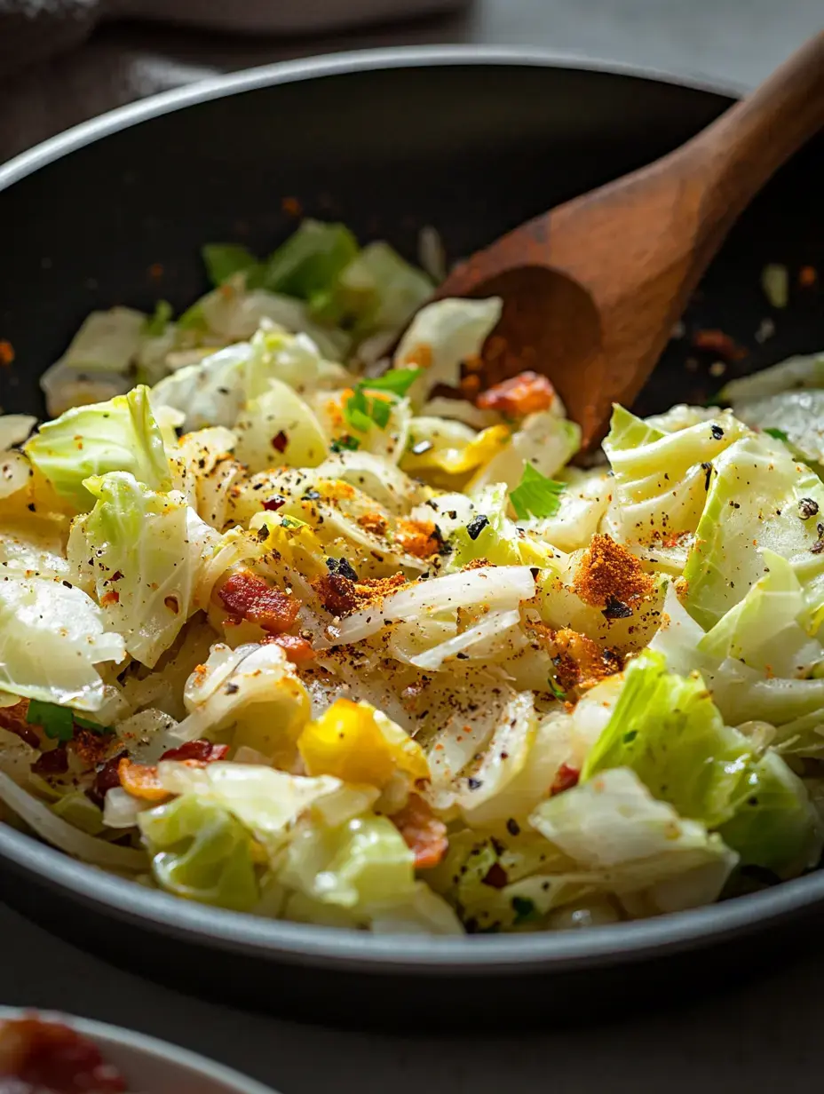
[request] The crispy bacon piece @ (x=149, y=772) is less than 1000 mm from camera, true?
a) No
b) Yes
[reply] b
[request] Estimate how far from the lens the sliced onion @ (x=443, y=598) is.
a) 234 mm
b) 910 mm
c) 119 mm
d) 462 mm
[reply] d
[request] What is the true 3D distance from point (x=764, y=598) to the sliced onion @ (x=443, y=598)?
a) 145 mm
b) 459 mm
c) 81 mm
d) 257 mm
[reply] c
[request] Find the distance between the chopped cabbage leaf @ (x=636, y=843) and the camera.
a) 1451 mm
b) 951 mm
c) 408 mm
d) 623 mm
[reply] c
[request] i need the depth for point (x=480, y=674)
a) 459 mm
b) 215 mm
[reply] a
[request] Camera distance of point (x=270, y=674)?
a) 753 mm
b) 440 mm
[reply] b
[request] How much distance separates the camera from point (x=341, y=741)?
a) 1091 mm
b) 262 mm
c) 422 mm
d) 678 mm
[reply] c
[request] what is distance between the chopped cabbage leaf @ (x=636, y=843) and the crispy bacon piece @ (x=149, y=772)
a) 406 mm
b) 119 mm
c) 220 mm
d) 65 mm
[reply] b
